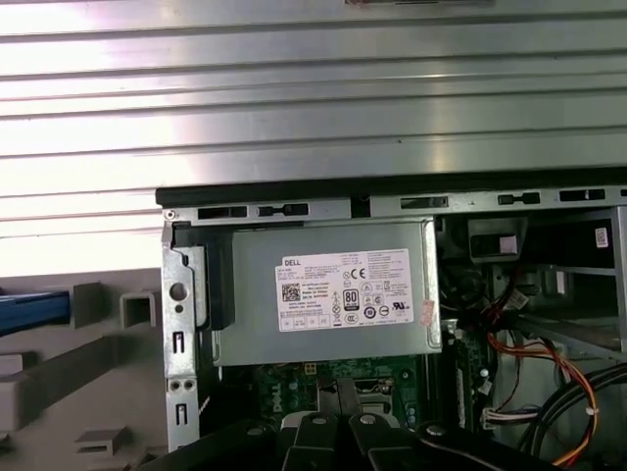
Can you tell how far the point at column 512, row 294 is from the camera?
Around 326 mm.
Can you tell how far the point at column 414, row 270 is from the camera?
Around 223 mm.
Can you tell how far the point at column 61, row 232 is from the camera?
Around 375 mm.
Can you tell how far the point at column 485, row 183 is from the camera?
Around 215 mm.
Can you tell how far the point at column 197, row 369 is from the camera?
Around 206 mm.
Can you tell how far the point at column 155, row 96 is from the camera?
Around 381 mm.
